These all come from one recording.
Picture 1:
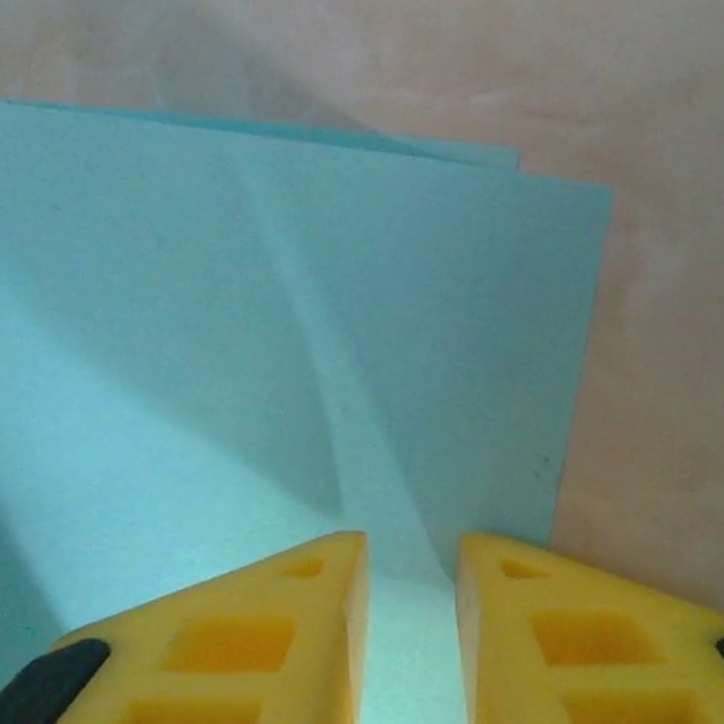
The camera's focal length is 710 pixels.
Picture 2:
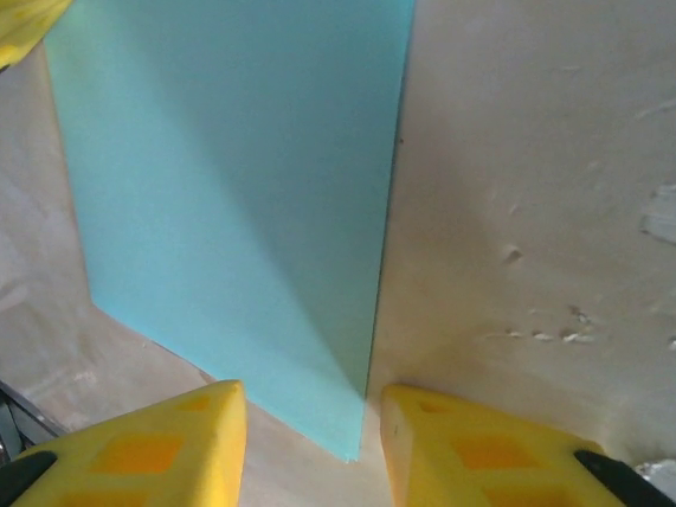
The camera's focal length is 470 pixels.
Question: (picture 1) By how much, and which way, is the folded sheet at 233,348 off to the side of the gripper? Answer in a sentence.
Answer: For the fingers to line up with the folded sheet at 233,348, the hand should shift 2.6cm left.

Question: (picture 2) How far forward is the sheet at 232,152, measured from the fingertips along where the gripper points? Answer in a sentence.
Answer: The approach depth from the fingertips to the sheet at 232,152 is about 2.1cm.

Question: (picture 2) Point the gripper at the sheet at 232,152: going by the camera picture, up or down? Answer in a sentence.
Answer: In the camera picture, the vertical way to aim at the sheet at 232,152 is up.

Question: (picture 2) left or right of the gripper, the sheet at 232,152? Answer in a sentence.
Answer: With respect to the fingers, the sheet at 232,152 is located on the left.

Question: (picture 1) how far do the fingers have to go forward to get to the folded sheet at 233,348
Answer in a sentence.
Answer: Along the gripper's pointing direction, the folded sheet at 233,348 lies ahead of the fingertips by 1.8cm.

